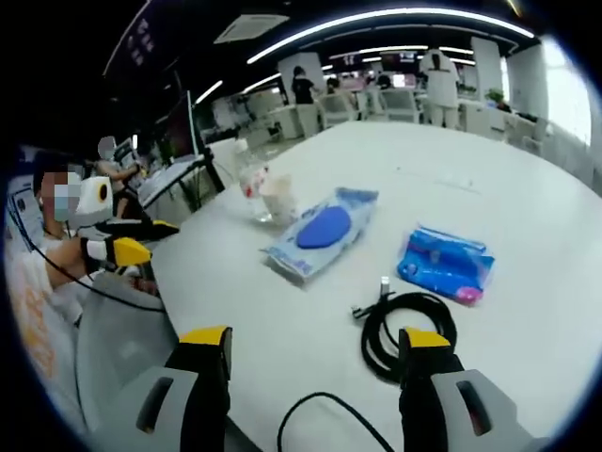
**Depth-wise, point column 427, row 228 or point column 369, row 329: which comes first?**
point column 369, row 329

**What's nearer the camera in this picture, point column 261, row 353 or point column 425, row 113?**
point column 261, row 353

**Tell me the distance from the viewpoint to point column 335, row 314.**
23.3 centimeters

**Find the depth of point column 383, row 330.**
20.1 centimeters

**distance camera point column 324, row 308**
24.3 centimeters

